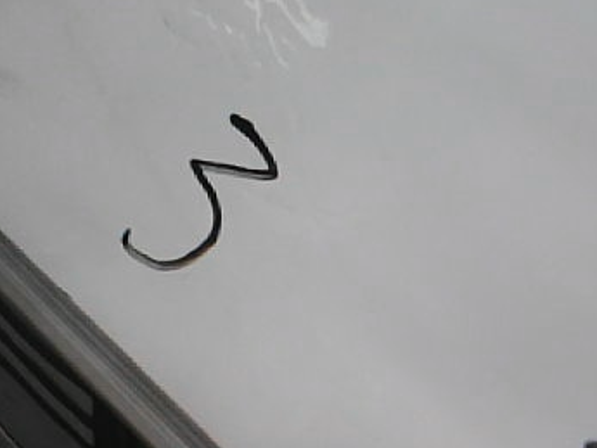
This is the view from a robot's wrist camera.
Where along the depth axis is point 256,403, counting from the camera (cm)? Roughly is fine. Tell me briefly.
Answer:
Measured from the camera, point 256,403 is 31 cm away.
Can you tell me which is farther away, point 376,158 or point 146,57? Use a full sentence.
Answer:
Out of point 376,158 and point 146,57, the one further from the camera is point 146,57.
Looking at this photo, is point 37,147 farther from the camera than point 357,102? Write 1 for yes and 0 for no.
Answer:
1
For this image, determine the depth of point 113,57. Measure in cm. Roughly is fine. Tell me briefly.
Answer:
In camera coordinates, point 113,57 has a depth of 34 cm.
is point 147,281 closer than 15 cm to the camera
Write 1 for yes and 0 for no.
Answer:
0
How much distance lies between point 376,158 and point 256,403, point to point (cm)? Roughly is fine. Use a full sentence.
Answer:
The real-world distance between point 376,158 and point 256,403 is approximately 10 cm.
